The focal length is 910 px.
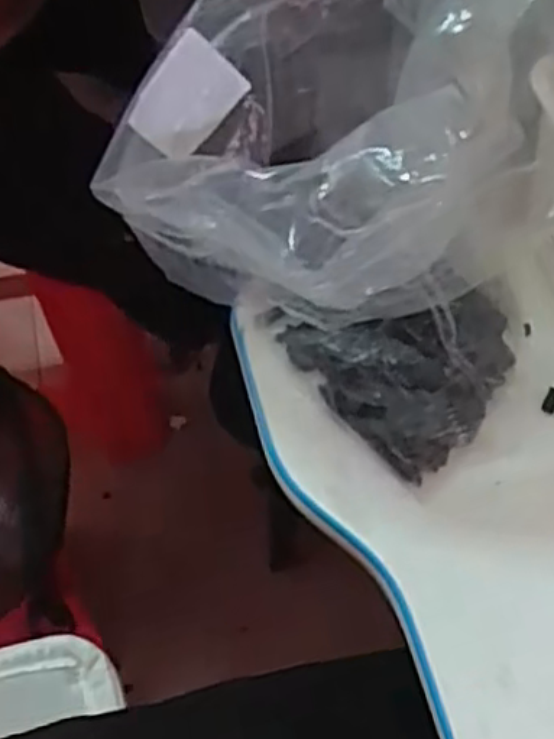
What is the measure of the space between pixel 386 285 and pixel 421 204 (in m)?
0.044

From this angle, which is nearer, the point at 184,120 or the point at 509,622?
the point at 509,622

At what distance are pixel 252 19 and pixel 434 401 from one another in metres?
0.237

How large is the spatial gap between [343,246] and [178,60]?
0.161 metres

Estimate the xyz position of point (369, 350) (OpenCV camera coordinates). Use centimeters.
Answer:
(4.9, -1.0, 47.9)

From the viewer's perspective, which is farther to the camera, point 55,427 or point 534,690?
point 55,427

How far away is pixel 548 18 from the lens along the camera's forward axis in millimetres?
427

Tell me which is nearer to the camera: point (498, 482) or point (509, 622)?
point (509, 622)

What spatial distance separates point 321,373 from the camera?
0.496 meters

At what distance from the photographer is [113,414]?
135.1 cm

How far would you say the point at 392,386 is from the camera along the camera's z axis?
47.7 cm

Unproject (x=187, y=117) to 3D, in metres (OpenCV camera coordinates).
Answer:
(-0.049, -0.140, 0.514)

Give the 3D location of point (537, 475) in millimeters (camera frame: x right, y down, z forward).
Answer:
(139, 57, 480)

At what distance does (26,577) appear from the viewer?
2.482 feet

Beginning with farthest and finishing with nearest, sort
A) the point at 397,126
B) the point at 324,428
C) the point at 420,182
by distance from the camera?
the point at 324,428 > the point at 397,126 > the point at 420,182

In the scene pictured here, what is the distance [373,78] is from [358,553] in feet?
0.971

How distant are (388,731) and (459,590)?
0.087 m

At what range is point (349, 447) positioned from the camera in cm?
47.9

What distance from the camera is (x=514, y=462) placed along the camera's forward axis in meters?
0.482

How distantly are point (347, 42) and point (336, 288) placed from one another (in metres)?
0.196

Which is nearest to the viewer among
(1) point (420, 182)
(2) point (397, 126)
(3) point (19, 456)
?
(1) point (420, 182)

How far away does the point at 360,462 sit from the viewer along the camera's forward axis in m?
0.474

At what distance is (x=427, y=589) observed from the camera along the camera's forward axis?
439 mm
